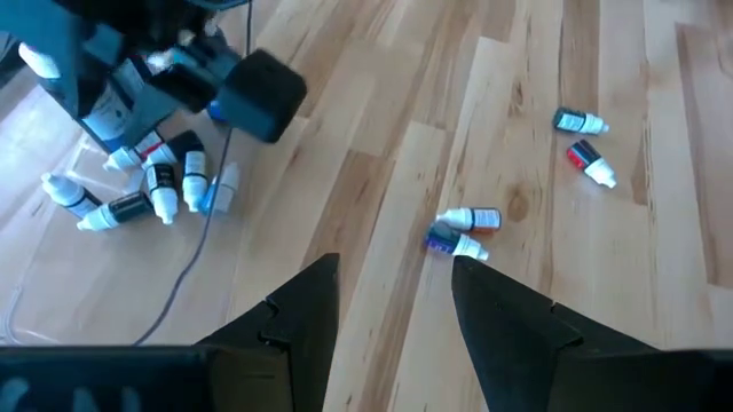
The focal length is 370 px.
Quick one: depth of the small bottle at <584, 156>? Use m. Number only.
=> 0.327
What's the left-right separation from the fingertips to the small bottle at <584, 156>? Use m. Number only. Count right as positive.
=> 0.180
